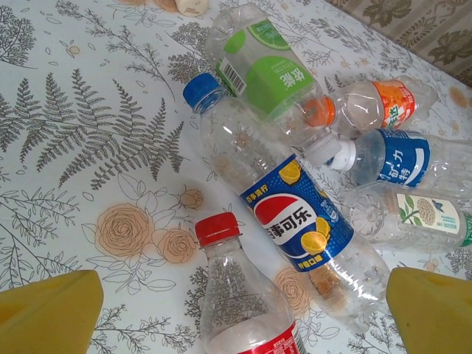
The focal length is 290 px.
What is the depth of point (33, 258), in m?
0.186
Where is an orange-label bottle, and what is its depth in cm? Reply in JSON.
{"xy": [397, 99], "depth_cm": 30.0}
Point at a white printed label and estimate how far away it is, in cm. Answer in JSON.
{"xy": [436, 214], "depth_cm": 25.7}
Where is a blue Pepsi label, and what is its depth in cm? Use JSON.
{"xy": [297, 214], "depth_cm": 20.6}
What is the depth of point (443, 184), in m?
0.286
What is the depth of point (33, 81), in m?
0.221
